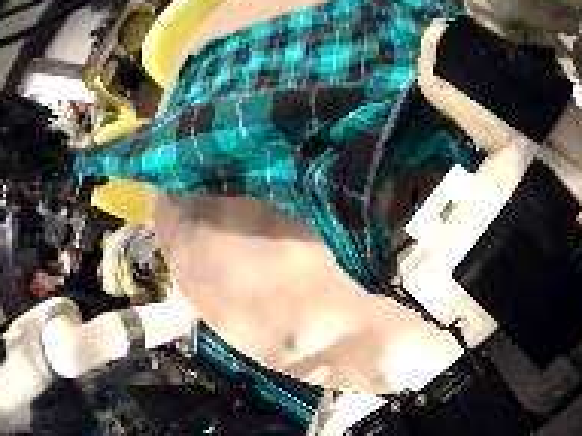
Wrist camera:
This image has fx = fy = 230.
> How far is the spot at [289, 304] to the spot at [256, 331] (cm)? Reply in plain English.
Between the spot at [289, 304] and the spot at [256, 331], the distance is 7.9 centimetres.
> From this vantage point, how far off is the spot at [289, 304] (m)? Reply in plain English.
The camera sees the spot at [289, 304] at a depth of 0.288 metres.
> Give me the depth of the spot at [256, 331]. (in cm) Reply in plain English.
From the viewpoint of this photo, the spot at [256, 331] is 31.4 centimetres away.
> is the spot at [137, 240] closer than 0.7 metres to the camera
No
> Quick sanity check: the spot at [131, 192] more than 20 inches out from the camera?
Yes
